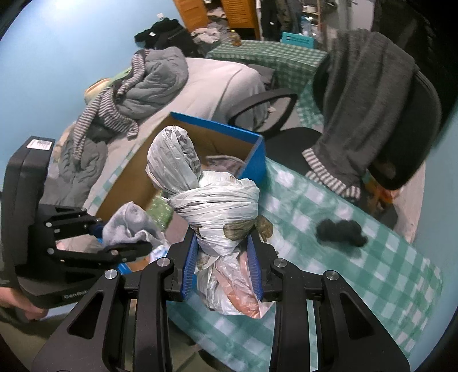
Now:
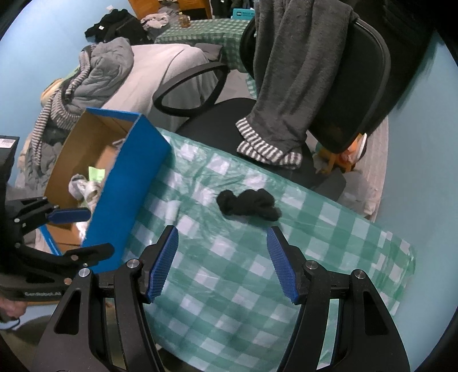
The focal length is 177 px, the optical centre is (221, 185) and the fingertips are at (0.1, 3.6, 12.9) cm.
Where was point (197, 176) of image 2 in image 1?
[295, 204]
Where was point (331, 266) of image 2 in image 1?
[389, 285]
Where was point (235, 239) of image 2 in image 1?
[325, 262]
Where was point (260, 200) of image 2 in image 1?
[354, 230]
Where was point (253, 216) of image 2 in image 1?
[343, 242]
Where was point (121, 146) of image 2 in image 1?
[234, 165]
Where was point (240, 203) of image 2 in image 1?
[338, 231]
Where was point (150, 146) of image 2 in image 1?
[253, 169]
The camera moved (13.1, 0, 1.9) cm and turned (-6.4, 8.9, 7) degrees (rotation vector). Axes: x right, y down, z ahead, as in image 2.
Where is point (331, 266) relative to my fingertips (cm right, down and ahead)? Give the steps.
In image 1: (389, 285)
Lens distortion: too large to triangulate
Depth ≈ 22.1 cm
Right of the camera ≈ 17.6 cm
Down from the camera ≈ 12.9 cm
Offset = (right, down, depth) - fingertips = (17.6, 12.9, 22.1) - (0.1, 3.6, 12.9) = (17.5, 9.3, 9.2) cm
Between the fingers? no
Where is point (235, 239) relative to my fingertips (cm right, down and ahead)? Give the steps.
In image 1: (325, 262)
Lens distortion: too large to triangulate
Depth ≈ 26.5 cm
Right of the camera ≈ 2.2 cm
Down from the camera ≈ 8.3 cm
Offset = (right, down, depth) - fingertips = (2.2, 8.3, 26.5) - (0.1, 3.6, 12.9) = (2.1, 4.7, 13.6) cm
Between the fingers? no
